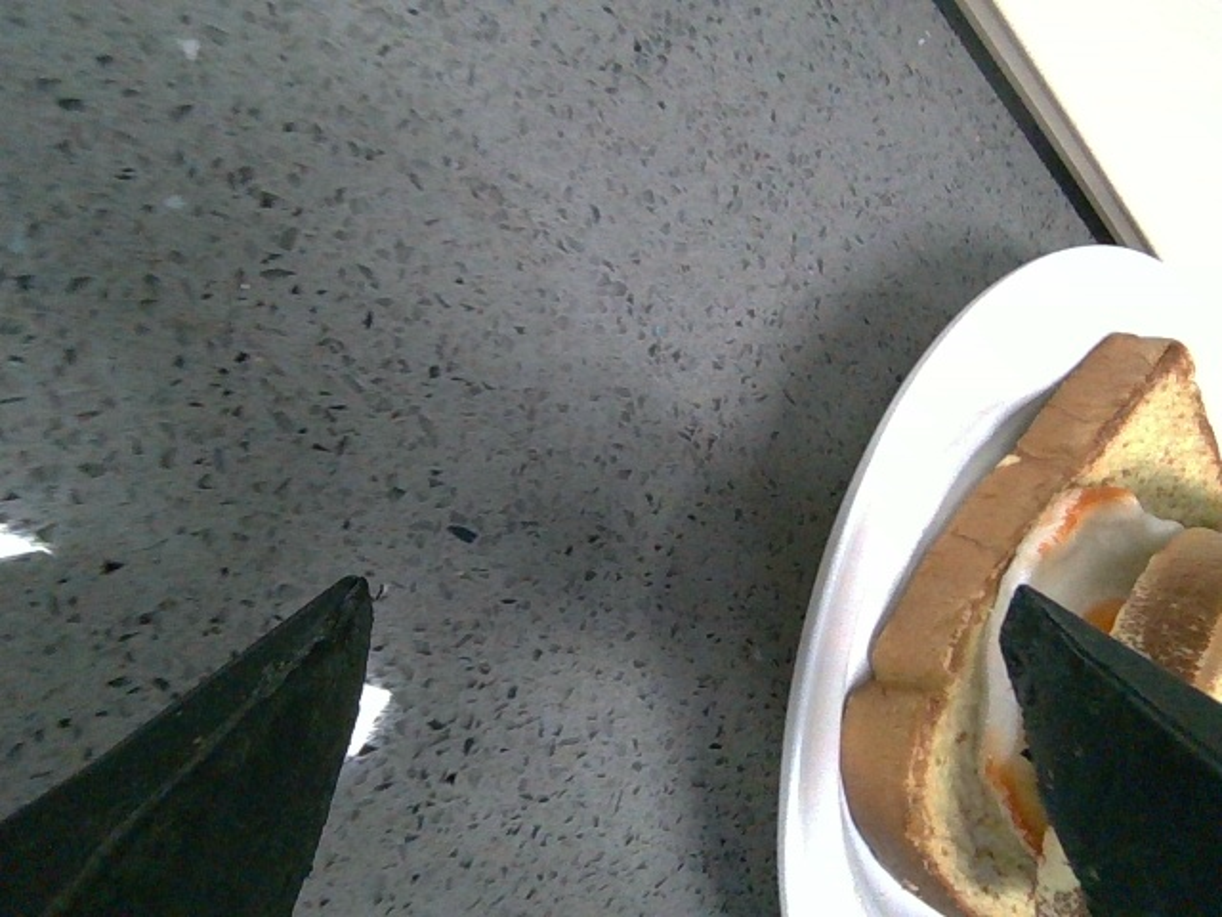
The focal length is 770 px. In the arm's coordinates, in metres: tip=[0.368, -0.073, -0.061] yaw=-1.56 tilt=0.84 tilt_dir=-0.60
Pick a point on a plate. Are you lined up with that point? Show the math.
Plate: at (978, 386)
Spot straight below the gripper: (529, 613)
Offset right in the picture ~ 0.092 m
Offset up in the picture ~ 0.050 m
Picture right, in the arm's axes = (cos(yaw), sin(yaw)) = (cos(-1.56), sin(-1.56)) = (0.011, -1.000)
Picture up, in the arm's axes = (-sin(yaw), cos(yaw)) = (1.000, 0.011)
Move = offset right * picture right + offset up * picture up = 0.092 * (0.011, -1.000) + 0.050 * (1.000, 0.011) = (0.051, -0.091) m
New position = tip + move = (0.368, -0.073) + (0.051, -0.091) = (0.419, -0.164) m
Length of the move = sqrt(0.051**2 + (-0.091)**2) = 0.104 m
Lined up (within 0.02 m)? 0.104 >= 0.02, so no
